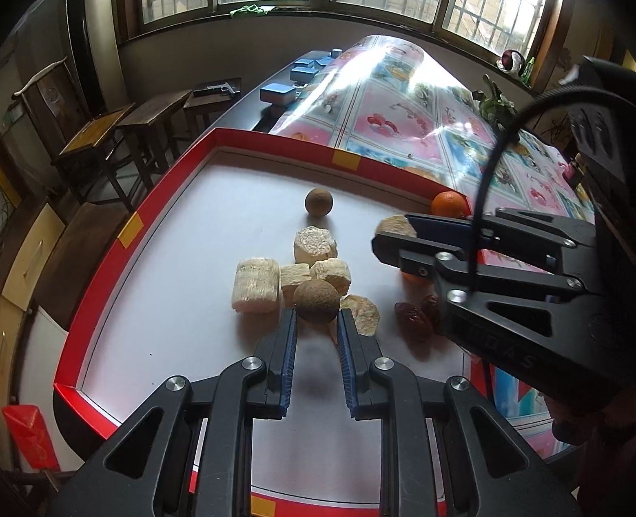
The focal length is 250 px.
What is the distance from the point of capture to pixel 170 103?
0.89 meters

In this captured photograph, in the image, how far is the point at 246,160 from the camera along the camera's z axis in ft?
0.74

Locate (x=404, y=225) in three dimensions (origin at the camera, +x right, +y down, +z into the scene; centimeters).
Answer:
(5.3, -2.0, 14.7)

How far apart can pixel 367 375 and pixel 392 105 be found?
368 mm

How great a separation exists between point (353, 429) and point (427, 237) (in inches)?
4.84

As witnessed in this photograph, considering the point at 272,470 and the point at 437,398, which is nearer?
the point at 437,398

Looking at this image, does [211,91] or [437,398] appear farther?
[211,91]

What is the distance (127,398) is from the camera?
103mm

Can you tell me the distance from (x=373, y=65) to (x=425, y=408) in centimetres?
47.6

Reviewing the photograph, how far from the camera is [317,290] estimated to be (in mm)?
120

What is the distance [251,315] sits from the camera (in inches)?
5.78

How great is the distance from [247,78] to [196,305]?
57.68 inches

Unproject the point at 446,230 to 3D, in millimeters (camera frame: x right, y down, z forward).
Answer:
(75, -16, 133)

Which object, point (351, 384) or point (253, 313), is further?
point (253, 313)

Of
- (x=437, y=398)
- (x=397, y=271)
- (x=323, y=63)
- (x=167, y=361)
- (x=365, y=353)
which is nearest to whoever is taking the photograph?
(x=437, y=398)

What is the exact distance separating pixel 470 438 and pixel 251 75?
1.56 m

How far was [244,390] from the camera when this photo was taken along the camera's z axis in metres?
0.07

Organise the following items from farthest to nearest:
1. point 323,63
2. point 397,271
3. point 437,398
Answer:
point 323,63 > point 397,271 > point 437,398

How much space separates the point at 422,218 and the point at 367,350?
0.09 m

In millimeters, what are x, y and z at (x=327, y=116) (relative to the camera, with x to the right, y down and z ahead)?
(12, -175, 273)

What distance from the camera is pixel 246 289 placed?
0.13 m

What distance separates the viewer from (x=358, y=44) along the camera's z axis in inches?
15.34

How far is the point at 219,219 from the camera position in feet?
0.60
